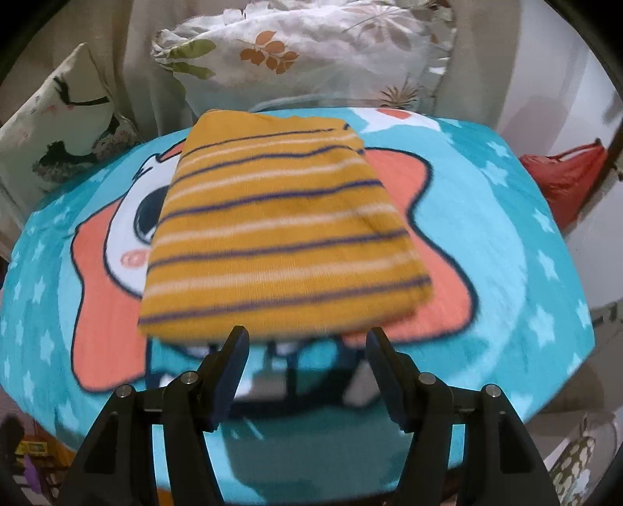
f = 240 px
Is the spot at pixel (240,463) more in the foreground than the spot at pixel (216,139)? Answer: yes
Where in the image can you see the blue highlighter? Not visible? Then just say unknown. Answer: unknown
Is the spot at pixel (394,440) in front of the spot at pixel (386,81), as seen from the camera? Answer: yes
Find any blanket and give the pixel. Not visible? Then just say unknown. Answer: (506,249)
